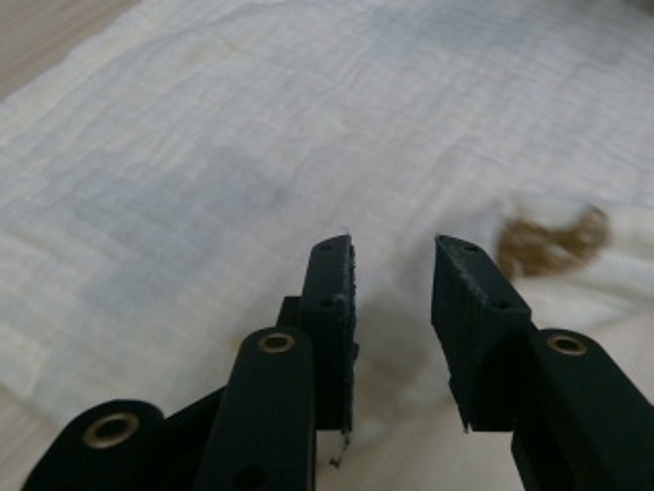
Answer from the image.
pixel [638, 375] or pixel [33, 156] in front	pixel [638, 375]
the cloth @ [231, 172] range from camera	17 cm
depth at pixel [338, 97]	19 cm
